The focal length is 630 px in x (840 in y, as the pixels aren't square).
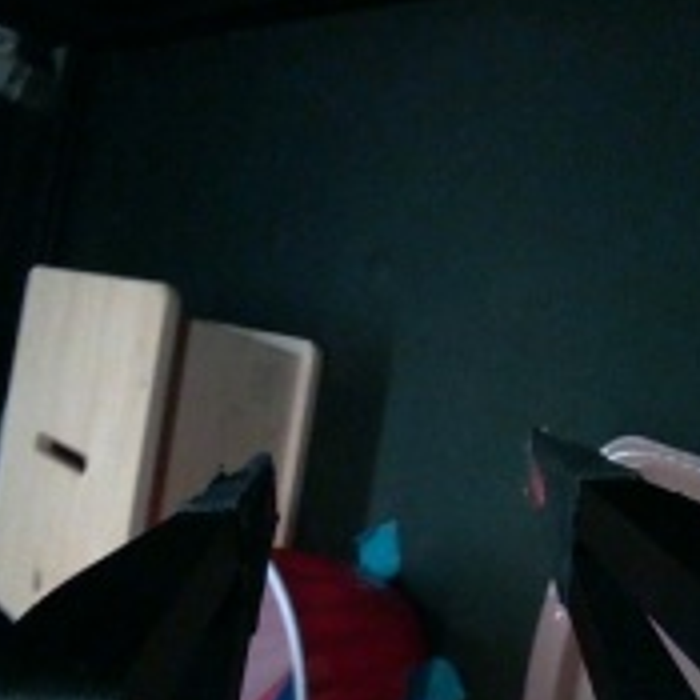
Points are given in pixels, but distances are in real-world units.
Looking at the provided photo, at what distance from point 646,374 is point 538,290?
0.059 metres

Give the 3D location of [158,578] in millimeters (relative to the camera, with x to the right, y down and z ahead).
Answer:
(-28, 25, 91)

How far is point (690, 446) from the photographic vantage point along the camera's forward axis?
0.241 metres

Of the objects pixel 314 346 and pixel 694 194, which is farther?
pixel 314 346

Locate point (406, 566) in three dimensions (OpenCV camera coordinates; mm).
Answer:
(29, 84, 320)

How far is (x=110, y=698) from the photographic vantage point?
0.071 meters

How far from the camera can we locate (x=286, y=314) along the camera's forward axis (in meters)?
0.410

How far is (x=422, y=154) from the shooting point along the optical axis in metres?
0.356

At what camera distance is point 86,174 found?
63.9 cm

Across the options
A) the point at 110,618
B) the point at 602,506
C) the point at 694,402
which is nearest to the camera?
the point at 110,618

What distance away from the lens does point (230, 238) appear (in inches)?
18.23

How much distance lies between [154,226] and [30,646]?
486mm

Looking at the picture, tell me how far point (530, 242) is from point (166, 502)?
7.86 inches

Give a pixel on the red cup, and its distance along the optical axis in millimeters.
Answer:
[330,674], 229 millimeters

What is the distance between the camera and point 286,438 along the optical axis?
14.50 inches

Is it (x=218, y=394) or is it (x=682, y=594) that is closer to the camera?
(x=682, y=594)

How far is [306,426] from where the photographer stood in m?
0.371

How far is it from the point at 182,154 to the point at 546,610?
15.57 inches
